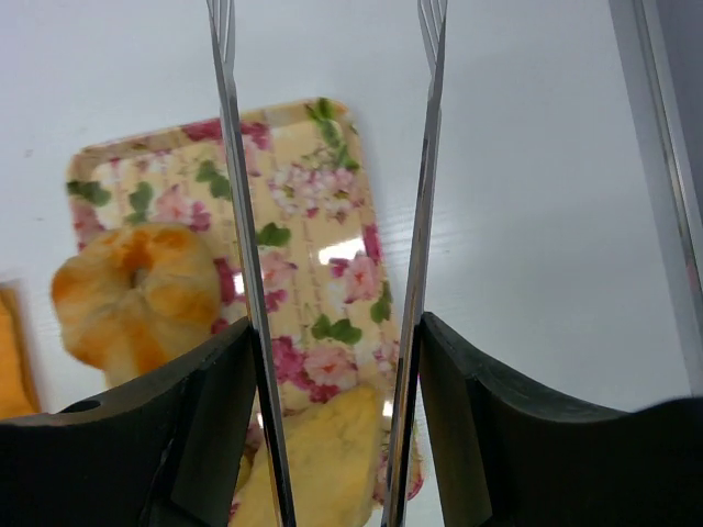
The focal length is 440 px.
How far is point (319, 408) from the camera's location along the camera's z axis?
0.921 ft

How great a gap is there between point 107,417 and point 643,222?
0.365m

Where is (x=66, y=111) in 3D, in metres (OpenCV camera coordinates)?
(-0.214, -0.116, 0.320)

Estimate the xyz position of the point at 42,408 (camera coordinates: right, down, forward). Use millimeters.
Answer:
(-231, 106, 318)

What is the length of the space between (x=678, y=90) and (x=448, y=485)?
0.374 m

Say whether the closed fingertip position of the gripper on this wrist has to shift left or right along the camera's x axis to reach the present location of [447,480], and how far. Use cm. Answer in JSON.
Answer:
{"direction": "right", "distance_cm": 2.7}

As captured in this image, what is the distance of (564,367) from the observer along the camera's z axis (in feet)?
1.051

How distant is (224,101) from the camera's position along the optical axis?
0.319 meters

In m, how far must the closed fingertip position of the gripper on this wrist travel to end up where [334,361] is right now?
0.176

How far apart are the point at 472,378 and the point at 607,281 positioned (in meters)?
0.285

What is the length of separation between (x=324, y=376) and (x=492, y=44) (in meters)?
0.277

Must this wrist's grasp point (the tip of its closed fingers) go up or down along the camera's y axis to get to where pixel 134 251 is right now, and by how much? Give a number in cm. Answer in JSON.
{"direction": "up", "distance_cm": 2.9}

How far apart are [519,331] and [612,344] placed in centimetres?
7.1

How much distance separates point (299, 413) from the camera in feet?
1.039

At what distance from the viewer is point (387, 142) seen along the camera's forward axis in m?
0.321

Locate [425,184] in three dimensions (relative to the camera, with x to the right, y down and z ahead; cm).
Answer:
(5.3, -6.0, 32.1)

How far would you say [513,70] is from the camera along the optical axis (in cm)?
32.2

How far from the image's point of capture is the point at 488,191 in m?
0.321

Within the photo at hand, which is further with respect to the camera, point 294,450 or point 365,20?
point 365,20

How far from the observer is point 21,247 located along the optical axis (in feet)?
1.050

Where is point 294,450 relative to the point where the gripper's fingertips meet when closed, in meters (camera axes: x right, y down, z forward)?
(-0.032, 0.098, 0.125)

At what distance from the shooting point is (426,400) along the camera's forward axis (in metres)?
0.129

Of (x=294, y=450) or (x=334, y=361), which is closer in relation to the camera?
(x=294, y=450)

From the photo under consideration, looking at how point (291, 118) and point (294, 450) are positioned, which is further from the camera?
point (291, 118)

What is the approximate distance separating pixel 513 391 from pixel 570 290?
0.273m
